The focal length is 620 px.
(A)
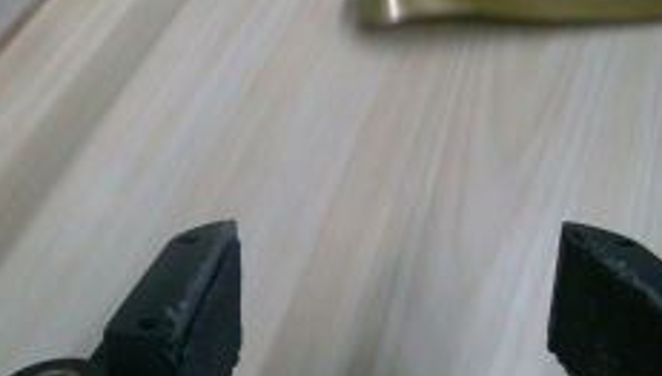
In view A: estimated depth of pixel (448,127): 6.5 inches
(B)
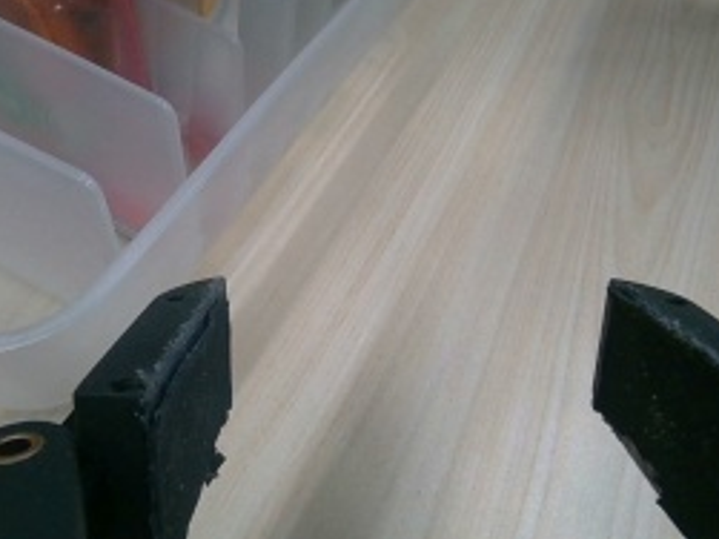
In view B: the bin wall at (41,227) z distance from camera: 5.4 inches
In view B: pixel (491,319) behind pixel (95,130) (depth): 1.9 inches
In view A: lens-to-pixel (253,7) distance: 6.8 inches
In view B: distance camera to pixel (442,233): 8.2 inches
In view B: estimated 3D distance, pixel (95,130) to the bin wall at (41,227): 1.0 inches
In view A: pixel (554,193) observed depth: 6.4 inches
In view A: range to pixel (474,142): 6.5 inches
